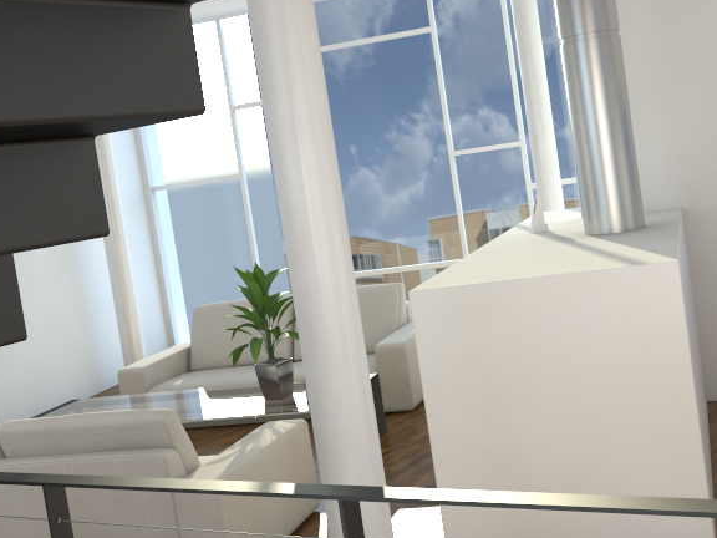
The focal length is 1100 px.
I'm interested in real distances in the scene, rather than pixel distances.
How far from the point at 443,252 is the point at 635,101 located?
3078 mm

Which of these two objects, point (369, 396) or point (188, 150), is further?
point (188, 150)

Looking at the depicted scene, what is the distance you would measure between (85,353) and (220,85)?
2.17 meters

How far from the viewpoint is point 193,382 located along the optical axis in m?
5.78

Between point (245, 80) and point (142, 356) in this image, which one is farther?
point (245, 80)

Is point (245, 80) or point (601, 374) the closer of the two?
point (601, 374)

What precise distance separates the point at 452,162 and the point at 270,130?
16.9 feet

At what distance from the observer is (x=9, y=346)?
6479 mm

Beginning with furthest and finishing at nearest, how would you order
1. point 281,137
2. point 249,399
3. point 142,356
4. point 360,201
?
1. point 360,201
2. point 142,356
3. point 249,399
4. point 281,137

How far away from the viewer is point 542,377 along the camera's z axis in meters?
3.06

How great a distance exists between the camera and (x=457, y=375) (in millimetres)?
3131

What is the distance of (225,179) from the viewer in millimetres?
8034

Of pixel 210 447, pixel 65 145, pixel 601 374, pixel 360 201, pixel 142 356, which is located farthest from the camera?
pixel 360 201

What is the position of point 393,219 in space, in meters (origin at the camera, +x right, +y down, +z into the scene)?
(0.25, -0.35, 7.74)

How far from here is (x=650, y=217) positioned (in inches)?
174

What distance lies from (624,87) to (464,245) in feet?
12.1

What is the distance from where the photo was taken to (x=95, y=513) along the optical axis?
346cm

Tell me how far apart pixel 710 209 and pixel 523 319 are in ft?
6.24

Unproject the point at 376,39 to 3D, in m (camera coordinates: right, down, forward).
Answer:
(0.12, -1.59, 7.58)

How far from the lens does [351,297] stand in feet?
8.18

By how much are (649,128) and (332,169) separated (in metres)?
2.61

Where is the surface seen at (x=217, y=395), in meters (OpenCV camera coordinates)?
(-0.64, 0.57, 5.05)

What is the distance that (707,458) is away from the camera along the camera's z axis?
3.40m
